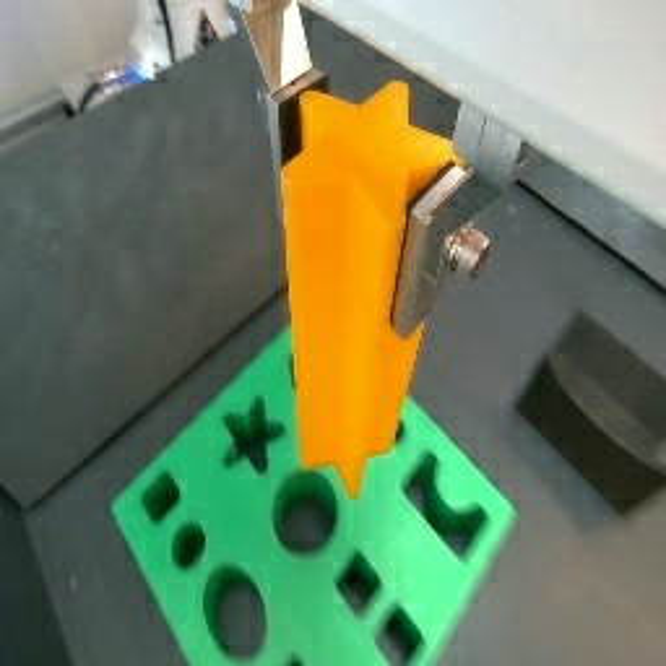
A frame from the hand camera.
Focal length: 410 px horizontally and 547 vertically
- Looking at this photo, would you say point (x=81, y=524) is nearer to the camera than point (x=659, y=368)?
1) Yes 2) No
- 1
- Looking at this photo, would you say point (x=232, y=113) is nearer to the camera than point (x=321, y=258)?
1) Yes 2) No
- 2
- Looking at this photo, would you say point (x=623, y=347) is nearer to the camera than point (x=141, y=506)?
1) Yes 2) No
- 2
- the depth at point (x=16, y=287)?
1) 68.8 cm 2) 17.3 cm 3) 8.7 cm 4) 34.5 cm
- 4
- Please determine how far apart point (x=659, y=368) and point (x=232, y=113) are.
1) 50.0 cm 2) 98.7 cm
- 1
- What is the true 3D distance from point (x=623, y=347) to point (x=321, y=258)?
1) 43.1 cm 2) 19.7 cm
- 1
